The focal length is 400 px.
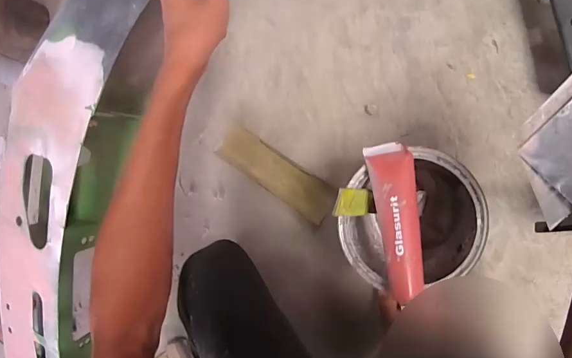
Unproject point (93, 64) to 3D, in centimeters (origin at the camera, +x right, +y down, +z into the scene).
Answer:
(-26.7, -15.4, 48.3)

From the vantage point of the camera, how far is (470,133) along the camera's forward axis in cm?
55.9

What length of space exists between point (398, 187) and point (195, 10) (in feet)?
0.859

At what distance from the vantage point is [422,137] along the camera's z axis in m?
0.587

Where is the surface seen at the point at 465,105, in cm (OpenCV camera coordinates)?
(27.7, -11.4, 56.2)

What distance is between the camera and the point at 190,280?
58.4 centimetres

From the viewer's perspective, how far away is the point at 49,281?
1.724ft

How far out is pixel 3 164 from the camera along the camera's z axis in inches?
21.60

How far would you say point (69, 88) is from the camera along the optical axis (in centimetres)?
49.5

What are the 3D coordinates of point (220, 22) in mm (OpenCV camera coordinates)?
(-62, -142, 342)

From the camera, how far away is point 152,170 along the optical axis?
13.45 inches

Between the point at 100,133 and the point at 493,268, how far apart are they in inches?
30.24

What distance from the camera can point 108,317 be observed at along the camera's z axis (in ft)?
1.015

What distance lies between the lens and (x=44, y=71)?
50.9 centimetres

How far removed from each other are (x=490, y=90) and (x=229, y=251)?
0.486 meters
